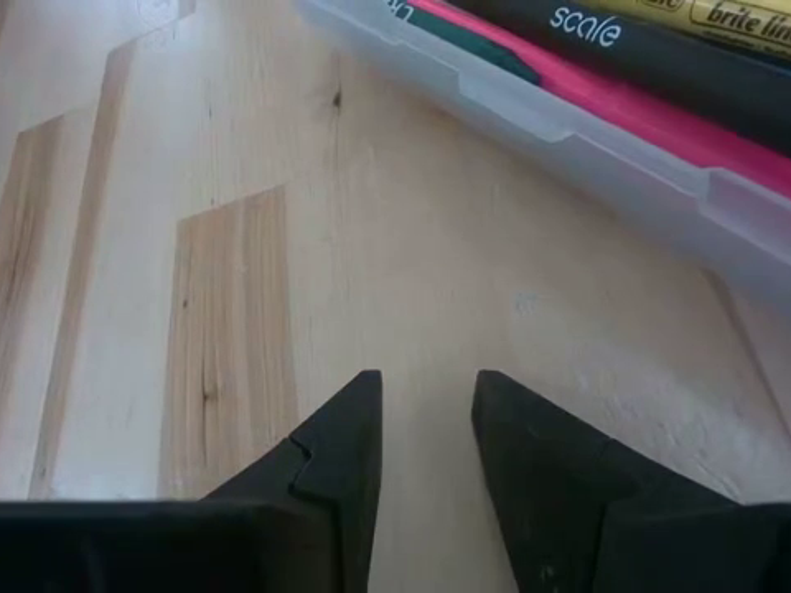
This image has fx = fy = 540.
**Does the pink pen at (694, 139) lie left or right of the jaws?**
Right!

